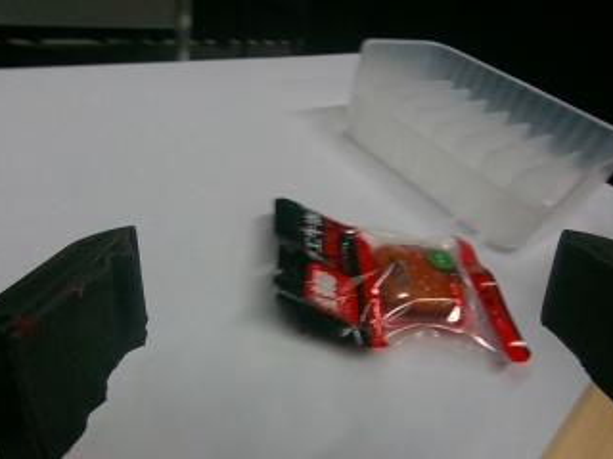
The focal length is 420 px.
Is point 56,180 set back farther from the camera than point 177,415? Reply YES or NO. YES.
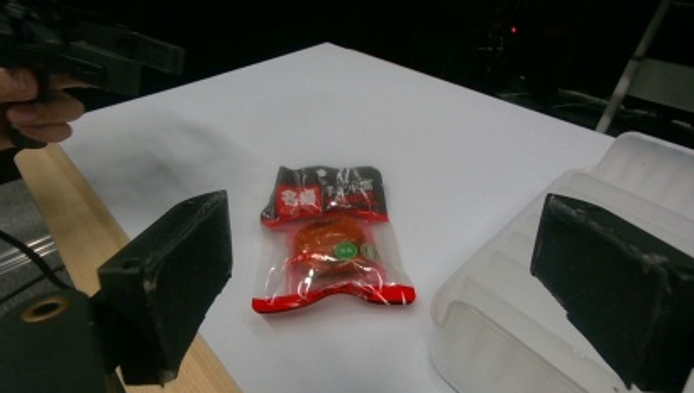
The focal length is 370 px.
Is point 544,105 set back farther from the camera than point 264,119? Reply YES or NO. YES.
